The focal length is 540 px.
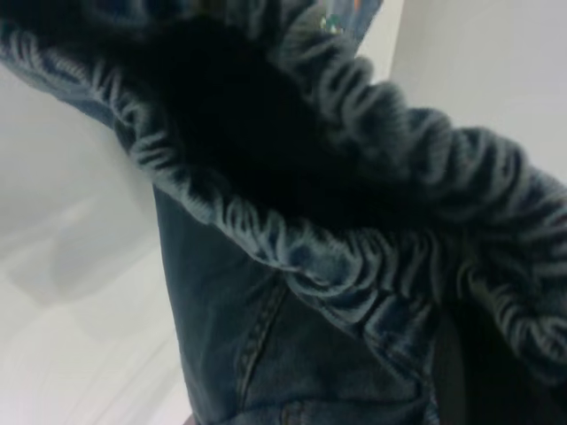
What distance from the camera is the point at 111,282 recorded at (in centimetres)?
35.3

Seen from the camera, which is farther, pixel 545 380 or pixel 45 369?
pixel 45 369

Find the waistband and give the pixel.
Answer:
(354, 257)

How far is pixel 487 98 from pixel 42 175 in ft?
1.896

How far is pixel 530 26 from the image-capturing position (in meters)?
0.585

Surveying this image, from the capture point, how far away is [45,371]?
34.3cm

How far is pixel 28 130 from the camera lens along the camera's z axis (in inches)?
9.54

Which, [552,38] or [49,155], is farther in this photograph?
[552,38]

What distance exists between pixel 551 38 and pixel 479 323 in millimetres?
567

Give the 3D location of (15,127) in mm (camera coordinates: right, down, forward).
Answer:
(-118, -40, 236)

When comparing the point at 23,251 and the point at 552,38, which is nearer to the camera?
the point at 23,251

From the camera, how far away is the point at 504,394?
3.37 inches

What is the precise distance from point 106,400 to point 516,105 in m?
0.560

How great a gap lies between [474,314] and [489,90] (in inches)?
24.66

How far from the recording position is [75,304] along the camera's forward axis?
0.335 meters

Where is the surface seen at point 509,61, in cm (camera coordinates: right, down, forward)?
(25.4, -18.2, 63.2)

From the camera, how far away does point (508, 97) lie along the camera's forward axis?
668 mm

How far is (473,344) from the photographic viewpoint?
102 mm
